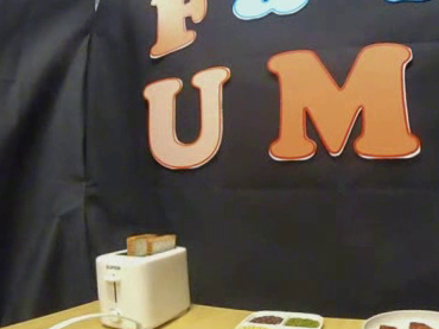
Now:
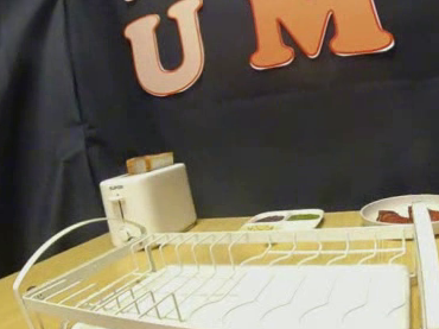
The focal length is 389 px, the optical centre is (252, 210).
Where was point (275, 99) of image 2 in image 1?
[289, 193]
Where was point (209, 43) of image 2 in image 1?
[229, 121]
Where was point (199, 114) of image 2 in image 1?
[208, 196]
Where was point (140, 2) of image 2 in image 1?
[165, 62]
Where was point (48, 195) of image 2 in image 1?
[37, 248]
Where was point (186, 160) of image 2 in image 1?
[188, 245]
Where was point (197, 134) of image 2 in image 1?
[202, 217]
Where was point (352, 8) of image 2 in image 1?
[383, 107]
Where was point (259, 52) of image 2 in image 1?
[280, 141]
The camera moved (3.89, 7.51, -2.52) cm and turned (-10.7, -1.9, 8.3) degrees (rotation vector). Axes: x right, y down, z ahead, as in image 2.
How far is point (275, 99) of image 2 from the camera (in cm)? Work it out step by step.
Match in image 1: (289, 193)
Lens distortion: too large to triangulate
Depth ≈ 88.5 cm
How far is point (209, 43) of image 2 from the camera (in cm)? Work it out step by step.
Match in image 1: (229, 121)
Lens distortion: too large to triangulate
Depth ≈ 91.7 cm
